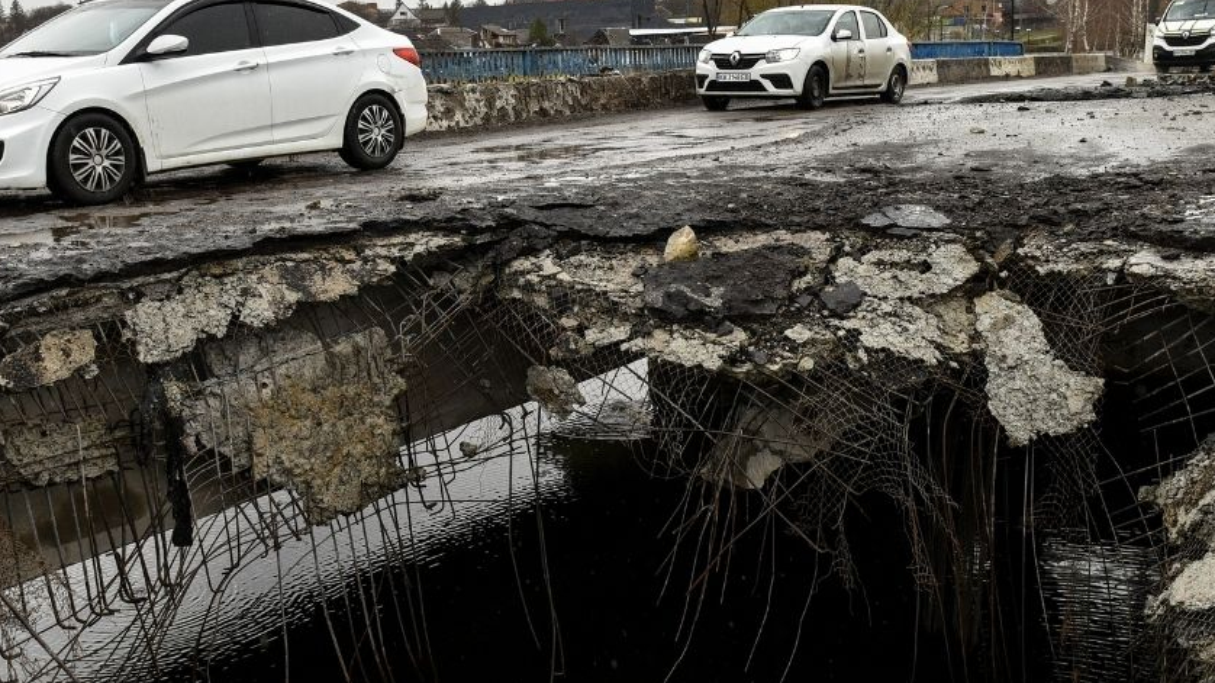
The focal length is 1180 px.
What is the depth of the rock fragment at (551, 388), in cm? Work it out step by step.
Edges: (532, 365), (573, 411)
Actual span ~ 29.1 cm
Span in pixels = sqrt((573 - 532)**2 + (411 - 365)**2) = 62 px
Distance = focal length * actual span / span in pixels = 1180 * 29.1 / 62 = 553.8 cm
